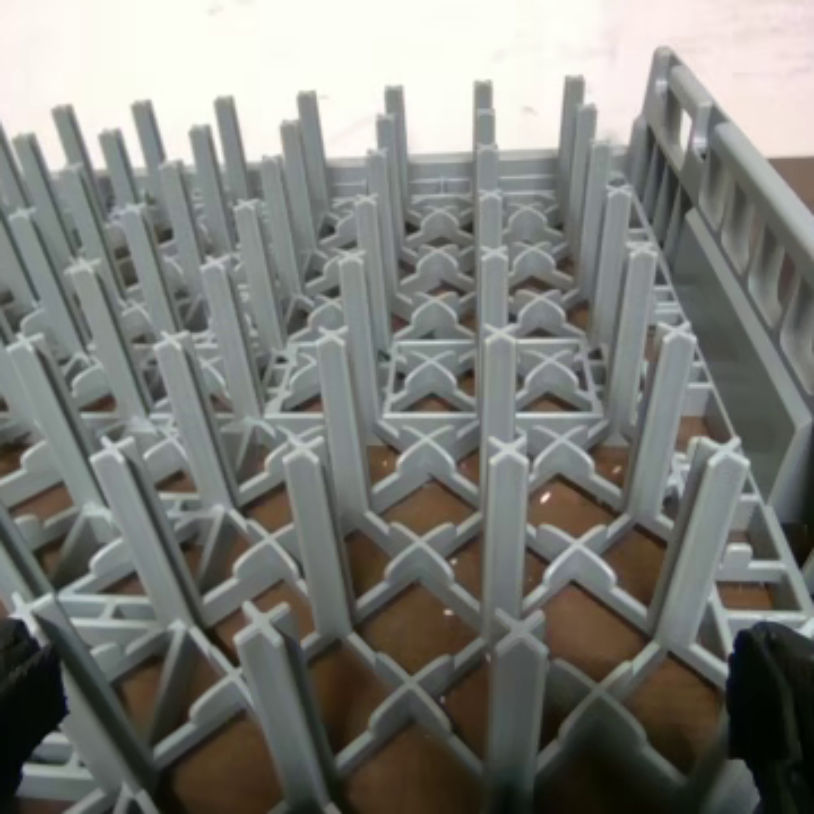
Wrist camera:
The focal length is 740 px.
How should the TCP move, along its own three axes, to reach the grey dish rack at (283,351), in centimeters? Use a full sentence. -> Using the gripper's own axes, the move from the fingertips to the grey dish rack at (283,351) is 5 centimeters to the left, 6 centimeters down and 27 centimeters forward.
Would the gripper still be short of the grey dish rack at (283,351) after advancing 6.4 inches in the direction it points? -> Yes.
